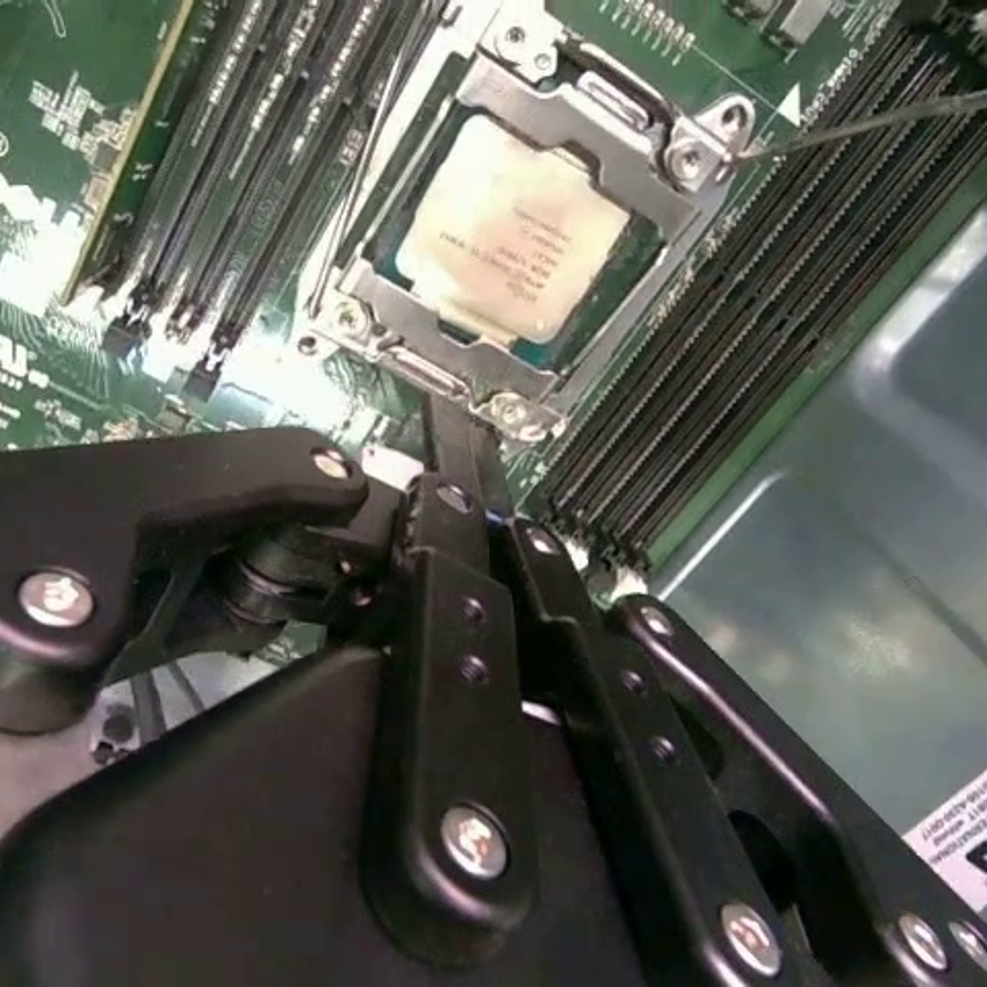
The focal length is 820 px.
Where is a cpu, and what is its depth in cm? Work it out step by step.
Position in the image: (508, 223)
Endpoints: (460, 323), (559, 150)
Apparent size = √((559 - 460)² + (323 - 150)²) = 199 px
Actual size ≈ 4.4 cm
Depth = focal length × actual size / apparent size = 820 × 4.4 / 199 = 18.1 cm
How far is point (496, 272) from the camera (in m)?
0.19
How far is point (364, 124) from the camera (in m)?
0.18
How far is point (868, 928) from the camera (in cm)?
8.3
